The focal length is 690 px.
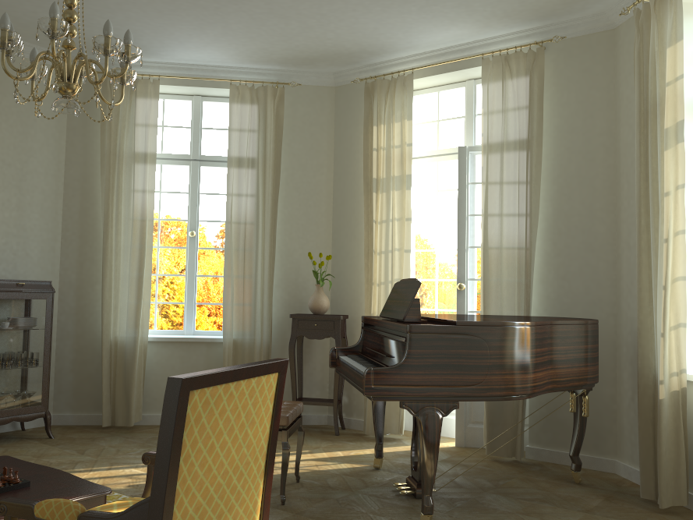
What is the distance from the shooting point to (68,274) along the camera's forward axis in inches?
264

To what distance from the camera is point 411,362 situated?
3930mm

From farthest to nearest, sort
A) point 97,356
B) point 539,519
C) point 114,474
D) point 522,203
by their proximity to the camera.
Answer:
point 97,356 → point 522,203 → point 114,474 → point 539,519

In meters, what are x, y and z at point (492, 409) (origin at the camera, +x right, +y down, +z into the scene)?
(1.19, 1.22, 5.72)

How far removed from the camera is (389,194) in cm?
654

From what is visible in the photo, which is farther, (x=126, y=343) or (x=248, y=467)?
(x=126, y=343)

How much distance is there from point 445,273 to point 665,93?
8.83 feet

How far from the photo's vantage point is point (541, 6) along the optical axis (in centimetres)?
542

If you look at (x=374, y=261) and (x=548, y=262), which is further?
(x=374, y=261)

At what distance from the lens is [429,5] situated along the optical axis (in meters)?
5.43

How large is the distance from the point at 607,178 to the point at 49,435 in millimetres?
5180

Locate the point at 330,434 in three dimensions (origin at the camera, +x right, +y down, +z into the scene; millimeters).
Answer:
(-148, 1645, 6545)

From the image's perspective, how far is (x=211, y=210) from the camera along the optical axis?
727cm

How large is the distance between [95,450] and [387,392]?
2.99 meters

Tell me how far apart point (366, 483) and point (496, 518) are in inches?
39.8

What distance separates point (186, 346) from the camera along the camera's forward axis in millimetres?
6855

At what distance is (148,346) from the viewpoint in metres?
6.80

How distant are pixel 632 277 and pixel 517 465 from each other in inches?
67.6

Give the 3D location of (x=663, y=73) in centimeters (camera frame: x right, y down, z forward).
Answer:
(209, -123, 461)

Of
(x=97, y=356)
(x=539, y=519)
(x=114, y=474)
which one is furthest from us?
(x=97, y=356)

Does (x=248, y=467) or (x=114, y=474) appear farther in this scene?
(x=114, y=474)

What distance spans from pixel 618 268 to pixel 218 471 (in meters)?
4.21

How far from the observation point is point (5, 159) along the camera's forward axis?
6.27 metres
